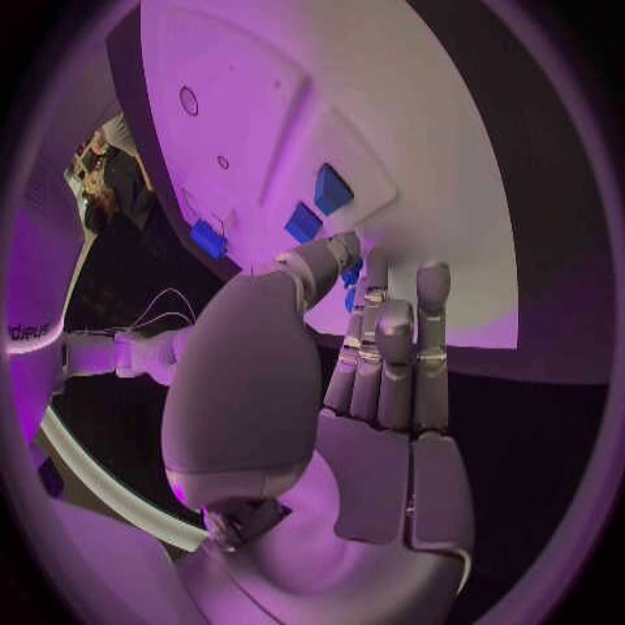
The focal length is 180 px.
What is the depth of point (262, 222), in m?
0.175
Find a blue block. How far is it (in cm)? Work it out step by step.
Pixel: (332, 192)
Opposite edges: (318, 179), (342, 206)
Size in pixels = √((342 − 318)² + (206 − 179)²) = 36 px
Physical size ≈ 1.8 cm
Distance from the camera = focal length × physical size / size in pixels = 180 × 1.8 / 36 = 9.0 cm
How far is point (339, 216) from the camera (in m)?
0.115
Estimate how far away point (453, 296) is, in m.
0.117
